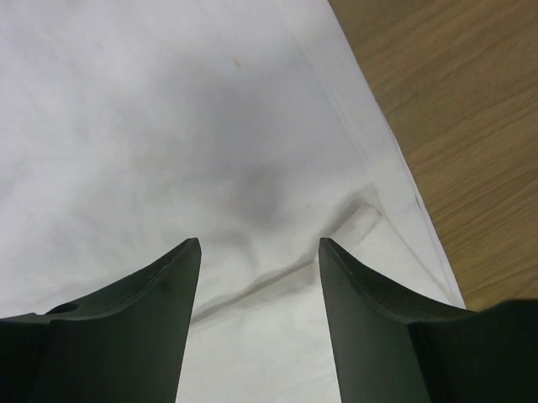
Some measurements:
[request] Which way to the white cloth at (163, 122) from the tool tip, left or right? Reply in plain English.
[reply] Horizontally, the white cloth is offset from the gripper to the left.
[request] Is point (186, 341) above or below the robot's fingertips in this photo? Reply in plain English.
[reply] In the photo, point (186, 341) is below the robot's fingertips.
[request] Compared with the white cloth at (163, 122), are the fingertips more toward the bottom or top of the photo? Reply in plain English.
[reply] The fingertips are closer to the bottom edge than the white cloth at (163, 122).
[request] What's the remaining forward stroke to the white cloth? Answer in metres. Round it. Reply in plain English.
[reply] The forward offset of the white cloth from the gripper's fingertips along the gripper's pointing direction is 0.06 m.
